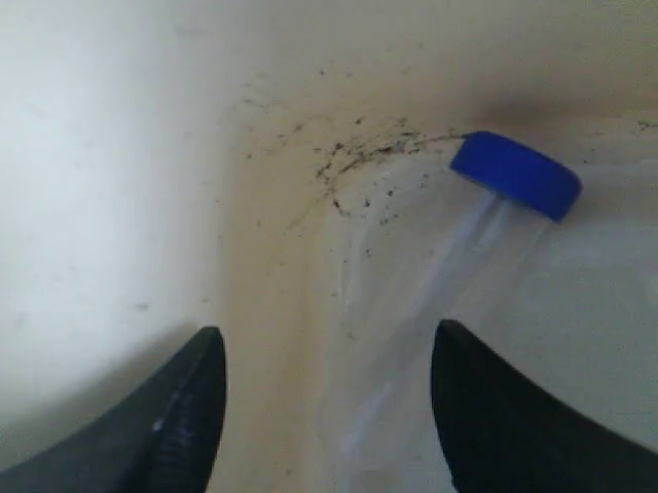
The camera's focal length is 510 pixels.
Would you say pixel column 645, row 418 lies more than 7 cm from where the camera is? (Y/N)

Y

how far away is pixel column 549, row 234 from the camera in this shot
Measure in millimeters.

156 mm from the camera.

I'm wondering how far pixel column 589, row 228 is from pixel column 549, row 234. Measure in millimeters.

Roughly 11 mm.

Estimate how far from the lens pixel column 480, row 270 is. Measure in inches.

It's 6 in away.

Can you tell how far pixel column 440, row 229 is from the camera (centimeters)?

Estimated at 17 cm.

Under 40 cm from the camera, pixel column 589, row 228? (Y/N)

Y

